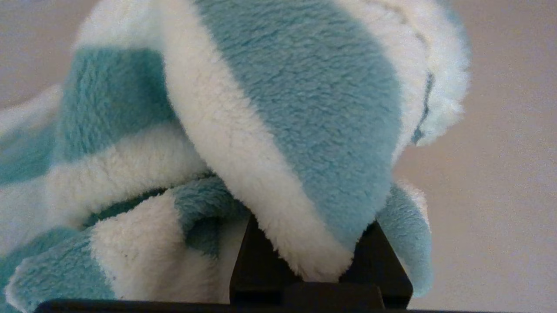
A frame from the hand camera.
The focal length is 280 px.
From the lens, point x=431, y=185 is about 175 mm away.
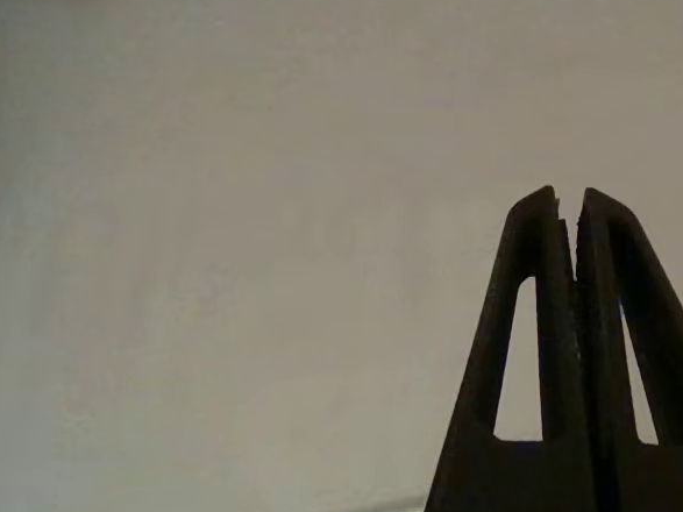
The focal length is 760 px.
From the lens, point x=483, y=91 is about 592 mm away.
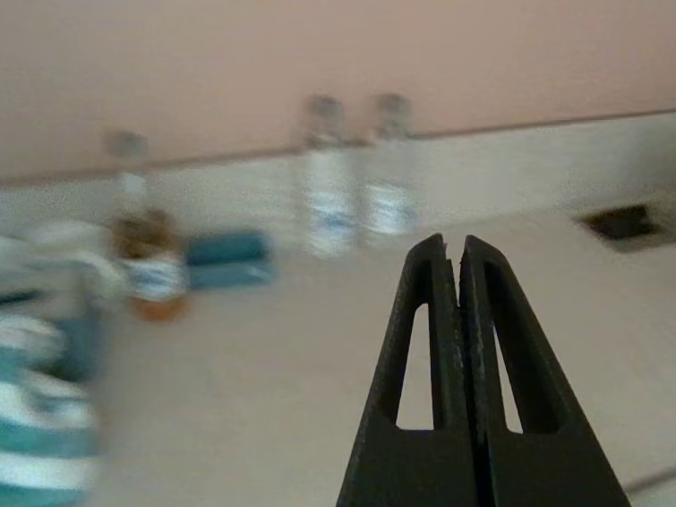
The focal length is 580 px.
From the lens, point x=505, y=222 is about 942 mm away.
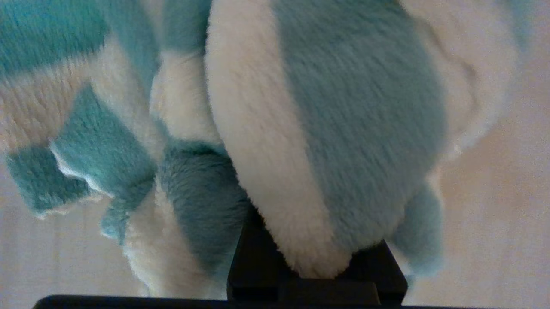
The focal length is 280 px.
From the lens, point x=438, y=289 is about 175 mm away.
